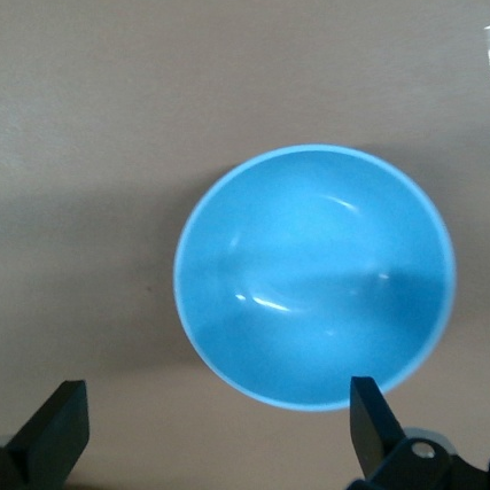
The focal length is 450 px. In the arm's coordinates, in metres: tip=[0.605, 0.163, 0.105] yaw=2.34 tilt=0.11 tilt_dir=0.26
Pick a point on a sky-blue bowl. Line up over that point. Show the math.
Sky-blue bowl: pixel (316, 259)
Going straight down, the gripper lands at: (239, 298)
Gap right in the image ≈ 0.044 m
Gap up in the image ≈ 0.020 m
Image right, in the arm's axes = (cos(yaw), sin(yaw)) = (cos(2.34), sin(2.34)) = (-0.696, 0.718)
Image up, in the arm's axes = (-sin(yaw), cos(yaw)) = (-0.718, -0.696)
Move = gap right · image right + gap up · image up = 0.044 · (-0.696, 0.718) + 0.020 · (-0.718, -0.696) = (-0.045, 0.018) m
Target = tip + move = (0.605, 0.163) + (-0.045, 0.018) = (0.560, 0.181) m
Distance to move = √((-0.045)² + 0.018²) = 0.048 m
Already lined up (within 0.02 m)? 0.048 ≥ 0.02, so no
